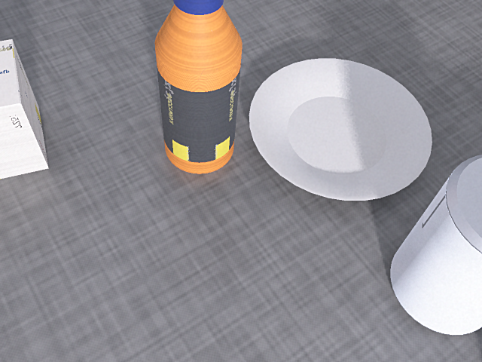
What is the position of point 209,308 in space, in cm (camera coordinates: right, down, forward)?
(-2.1, 8.5, 34.9)

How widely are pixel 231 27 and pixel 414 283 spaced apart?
0.198 m

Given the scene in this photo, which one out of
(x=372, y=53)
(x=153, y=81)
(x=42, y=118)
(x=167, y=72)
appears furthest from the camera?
(x=372, y=53)

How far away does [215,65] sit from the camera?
319 mm

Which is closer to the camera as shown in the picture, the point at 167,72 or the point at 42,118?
the point at 167,72

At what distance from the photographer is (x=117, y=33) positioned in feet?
1.613

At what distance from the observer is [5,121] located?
34.9 cm

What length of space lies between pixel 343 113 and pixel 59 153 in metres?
0.237

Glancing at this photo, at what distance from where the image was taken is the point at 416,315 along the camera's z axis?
343 mm

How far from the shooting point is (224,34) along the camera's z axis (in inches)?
12.39

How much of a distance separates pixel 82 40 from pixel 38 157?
0.487ft

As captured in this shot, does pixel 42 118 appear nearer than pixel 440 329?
No

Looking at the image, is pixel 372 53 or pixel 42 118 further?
pixel 372 53

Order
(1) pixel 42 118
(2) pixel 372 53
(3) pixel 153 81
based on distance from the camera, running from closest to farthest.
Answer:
(1) pixel 42 118, (3) pixel 153 81, (2) pixel 372 53

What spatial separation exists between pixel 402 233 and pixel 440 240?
102 millimetres

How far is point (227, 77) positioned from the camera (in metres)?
0.332

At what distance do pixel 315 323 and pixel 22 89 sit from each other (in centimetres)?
26.0

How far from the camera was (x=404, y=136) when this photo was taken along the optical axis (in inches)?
16.88

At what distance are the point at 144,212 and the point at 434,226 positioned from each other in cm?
20.3

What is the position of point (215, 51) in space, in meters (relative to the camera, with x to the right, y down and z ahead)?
(-0.016, -0.078, 0.315)

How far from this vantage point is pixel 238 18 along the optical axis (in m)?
0.514

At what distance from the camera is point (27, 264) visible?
0.358m

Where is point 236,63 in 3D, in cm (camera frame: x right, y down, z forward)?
(-0.3, -7.5, 33.1)
